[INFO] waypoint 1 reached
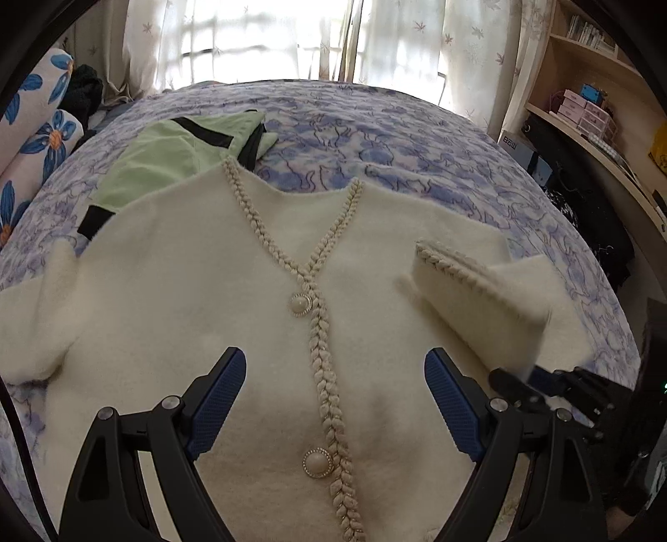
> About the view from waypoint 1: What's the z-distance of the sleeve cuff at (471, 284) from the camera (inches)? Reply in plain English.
The range from the camera to the sleeve cuff at (471, 284) is 7.1 in.
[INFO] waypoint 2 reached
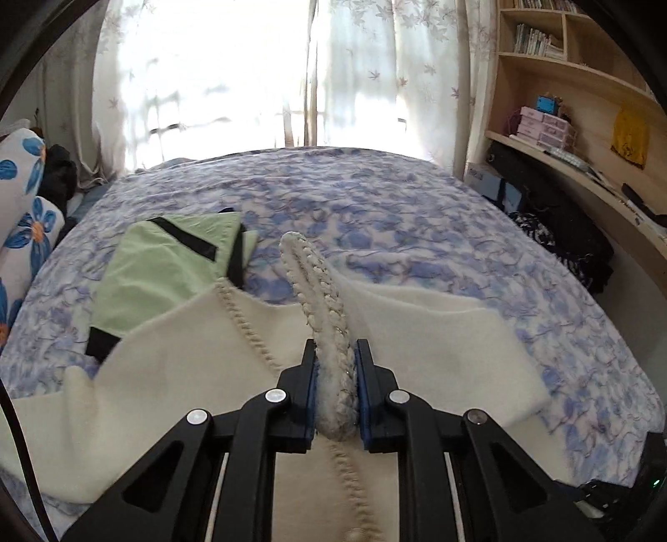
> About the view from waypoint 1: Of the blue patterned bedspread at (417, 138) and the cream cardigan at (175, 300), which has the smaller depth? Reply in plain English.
Measured from the camera, the closer of the blue patterned bedspread at (417, 138) and the cream cardigan at (175, 300) is the cream cardigan.
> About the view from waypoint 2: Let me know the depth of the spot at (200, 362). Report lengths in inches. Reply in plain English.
The camera is separated from the spot at (200, 362) by 10.3 in.
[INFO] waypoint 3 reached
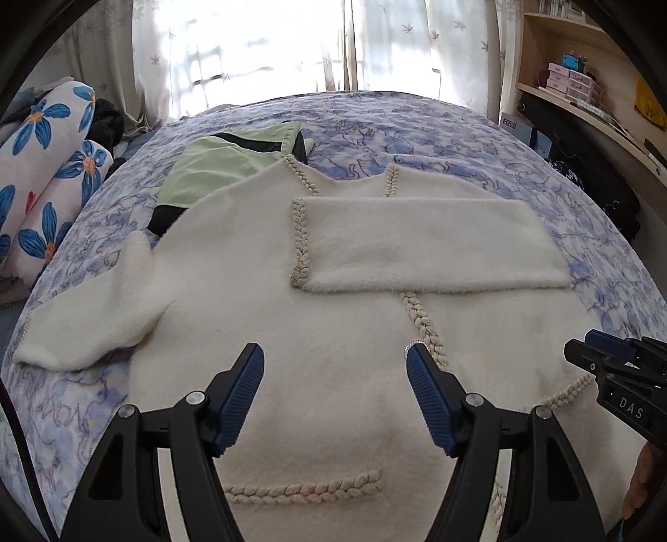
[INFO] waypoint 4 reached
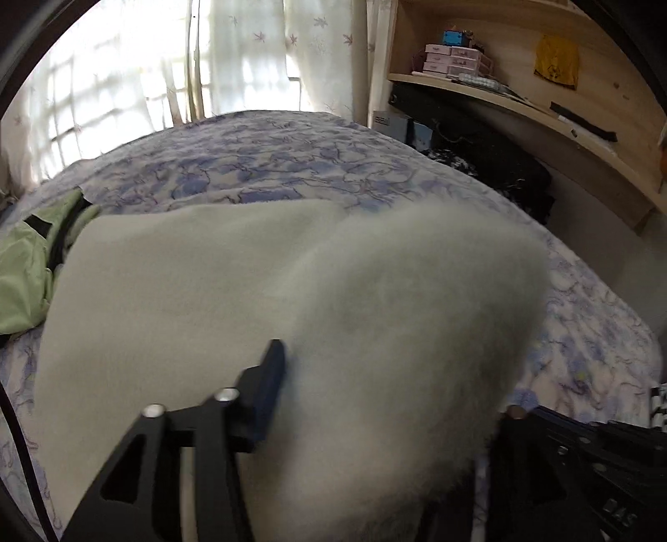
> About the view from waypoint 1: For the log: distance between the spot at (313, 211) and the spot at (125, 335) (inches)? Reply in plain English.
Going straight from the spot at (313, 211) to the spot at (125, 335) covers 10.0 in.
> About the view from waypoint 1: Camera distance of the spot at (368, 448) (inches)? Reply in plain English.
The range from the camera to the spot at (368, 448) is 6.1 in.
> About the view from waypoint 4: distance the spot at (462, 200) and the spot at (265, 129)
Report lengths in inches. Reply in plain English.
In the real scene, the spot at (462, 200) and the spot at (265, 129) are separated by 22.6 in, point to point.
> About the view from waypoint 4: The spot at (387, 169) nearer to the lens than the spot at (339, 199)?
No
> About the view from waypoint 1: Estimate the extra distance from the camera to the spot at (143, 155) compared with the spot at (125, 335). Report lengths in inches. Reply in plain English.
How much farther the spot at (143, 155) is than the spot at (125, 335) from the camera: 5.0 in.
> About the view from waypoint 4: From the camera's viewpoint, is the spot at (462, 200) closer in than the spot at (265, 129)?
Yes
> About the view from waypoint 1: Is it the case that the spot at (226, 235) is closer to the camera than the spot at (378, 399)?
No
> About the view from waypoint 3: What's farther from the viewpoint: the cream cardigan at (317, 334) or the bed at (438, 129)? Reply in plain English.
From the camera's viewpoint, the farther of the cream cardigan at (317, 334) and the bed at (438, 129) is the bed.
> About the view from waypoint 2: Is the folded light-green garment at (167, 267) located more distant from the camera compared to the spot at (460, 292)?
No
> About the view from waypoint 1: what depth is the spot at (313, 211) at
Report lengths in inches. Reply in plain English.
Looking through the camera, the spot at (313, 211) is about 12.2 in away.
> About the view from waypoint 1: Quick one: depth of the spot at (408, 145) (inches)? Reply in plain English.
The image puts the spot at (408, 145) at a depth of 19.5 in.
